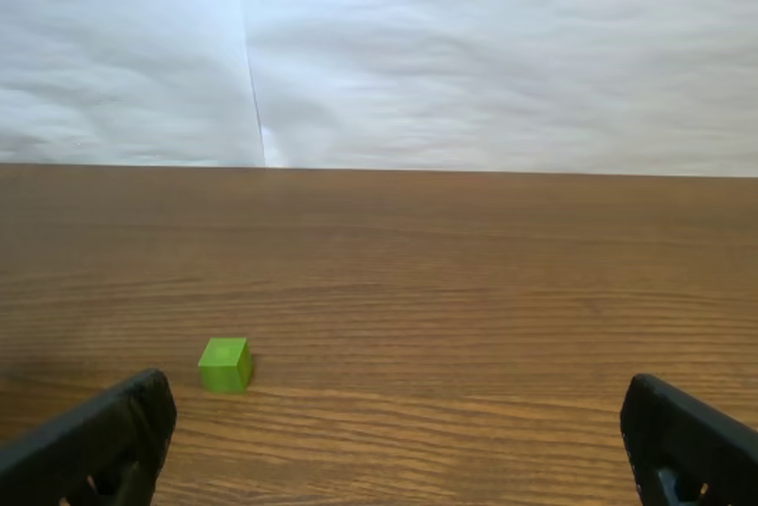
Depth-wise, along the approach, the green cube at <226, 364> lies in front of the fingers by 6 inches.
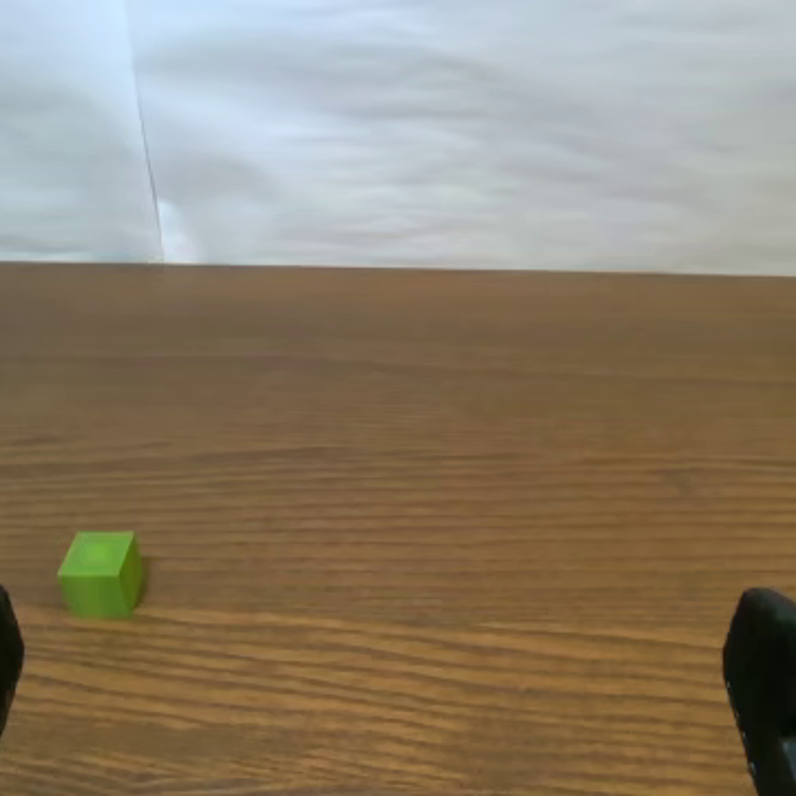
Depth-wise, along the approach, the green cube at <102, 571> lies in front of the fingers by 6 inches.
